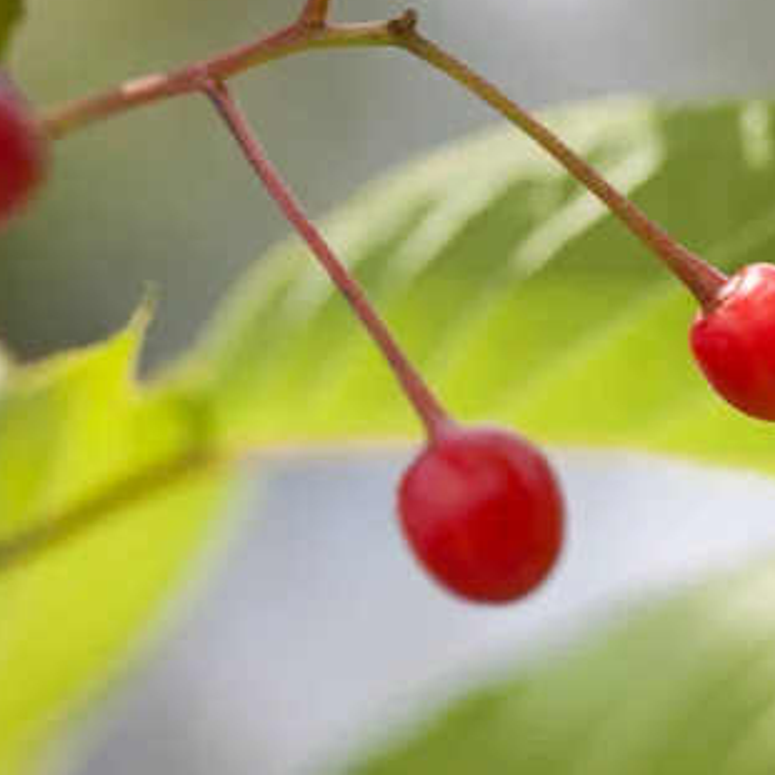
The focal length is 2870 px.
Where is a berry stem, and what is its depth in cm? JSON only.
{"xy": [331, 263], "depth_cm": 13.7}
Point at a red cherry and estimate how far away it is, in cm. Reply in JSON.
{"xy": [483, 513], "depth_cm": 14.4}
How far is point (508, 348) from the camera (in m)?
0.18
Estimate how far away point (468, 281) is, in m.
0.18
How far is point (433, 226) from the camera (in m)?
0.18
